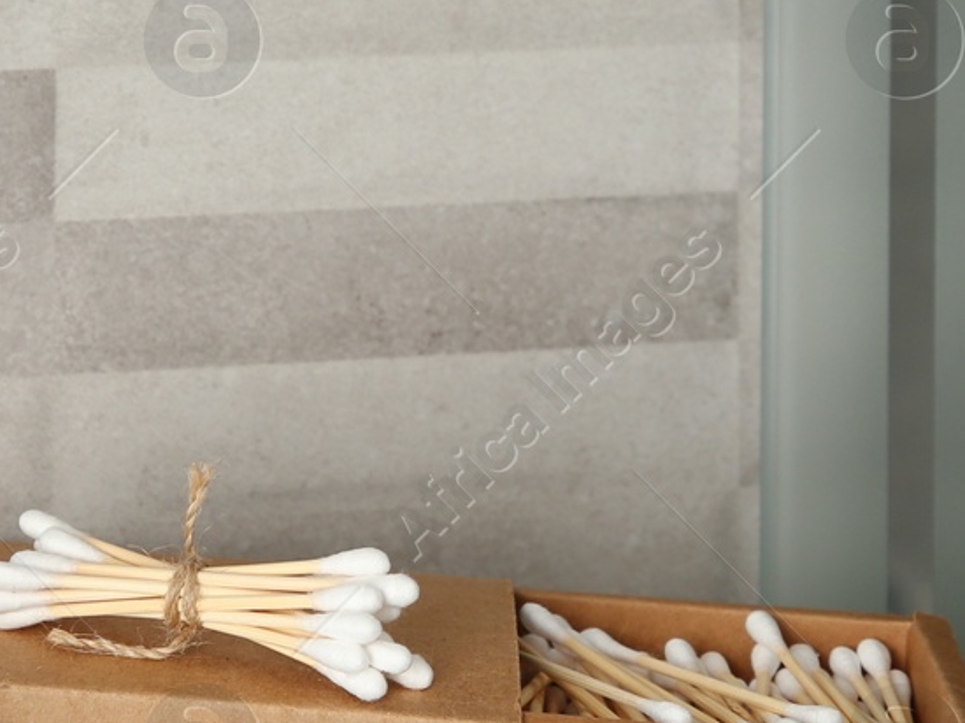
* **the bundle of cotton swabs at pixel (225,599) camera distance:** 0.442 m
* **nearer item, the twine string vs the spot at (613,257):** the twine string
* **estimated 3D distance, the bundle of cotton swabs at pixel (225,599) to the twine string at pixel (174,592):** 0.008 m
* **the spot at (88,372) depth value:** 0.522 m
